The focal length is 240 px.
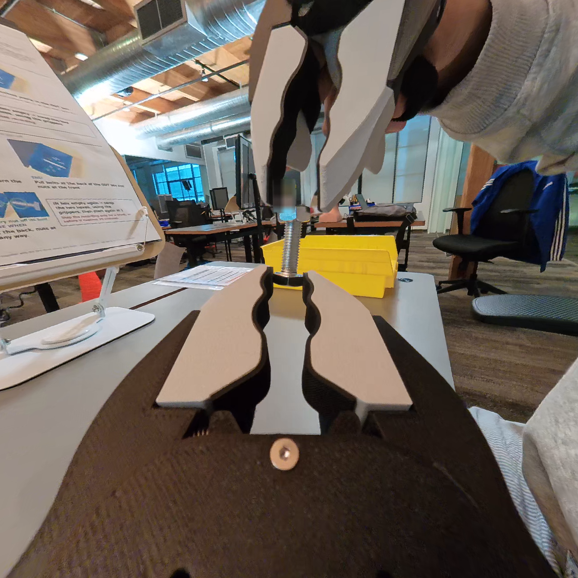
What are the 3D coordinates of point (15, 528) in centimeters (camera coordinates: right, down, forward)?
(-18.2, 16.0, 16.1)

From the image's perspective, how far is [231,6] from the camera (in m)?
2.175

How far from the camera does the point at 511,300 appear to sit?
35.7 cm

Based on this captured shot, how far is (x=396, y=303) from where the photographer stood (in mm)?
471

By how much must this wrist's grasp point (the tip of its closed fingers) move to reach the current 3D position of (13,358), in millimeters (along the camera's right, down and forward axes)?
(-401, 111, 211)

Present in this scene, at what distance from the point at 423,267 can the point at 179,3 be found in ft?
12.631

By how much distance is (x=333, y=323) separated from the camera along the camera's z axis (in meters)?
0.089

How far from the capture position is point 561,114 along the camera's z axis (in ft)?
0.632

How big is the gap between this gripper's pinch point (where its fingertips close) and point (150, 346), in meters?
0.329

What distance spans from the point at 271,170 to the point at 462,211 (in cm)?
260.7

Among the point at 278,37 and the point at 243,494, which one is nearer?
the point at 243,494

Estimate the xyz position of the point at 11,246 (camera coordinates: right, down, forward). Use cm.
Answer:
(-32.9, -5.0, 28.7)

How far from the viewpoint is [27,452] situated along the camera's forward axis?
214mm

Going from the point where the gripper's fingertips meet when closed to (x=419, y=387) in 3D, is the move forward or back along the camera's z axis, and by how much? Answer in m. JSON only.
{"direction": "back", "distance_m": 0.077}

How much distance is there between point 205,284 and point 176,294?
8.7 centimetres

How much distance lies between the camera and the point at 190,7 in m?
2.265

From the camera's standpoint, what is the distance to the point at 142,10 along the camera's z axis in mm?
2413

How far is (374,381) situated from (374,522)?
1.26 inches

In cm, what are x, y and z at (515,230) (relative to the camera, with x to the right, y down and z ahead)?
(172.5, -44.5, 184.4)

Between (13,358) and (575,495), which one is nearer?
(575,495)

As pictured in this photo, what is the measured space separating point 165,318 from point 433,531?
500 millimetres

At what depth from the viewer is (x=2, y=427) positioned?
24.3cm

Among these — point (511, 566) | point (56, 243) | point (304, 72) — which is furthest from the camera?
point (56, 243)

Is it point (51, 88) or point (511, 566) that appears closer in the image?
point (511, 566)

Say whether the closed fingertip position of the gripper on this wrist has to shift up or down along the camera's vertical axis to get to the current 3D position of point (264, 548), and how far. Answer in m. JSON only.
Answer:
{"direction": "down", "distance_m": 0.051}

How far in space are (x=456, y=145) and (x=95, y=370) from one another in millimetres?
6638

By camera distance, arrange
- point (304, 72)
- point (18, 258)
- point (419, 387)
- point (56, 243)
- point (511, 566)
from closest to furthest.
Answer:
point (511, 566)
point (419, 387)
point (304, 72)
point (18, 258)
point (56, 243)
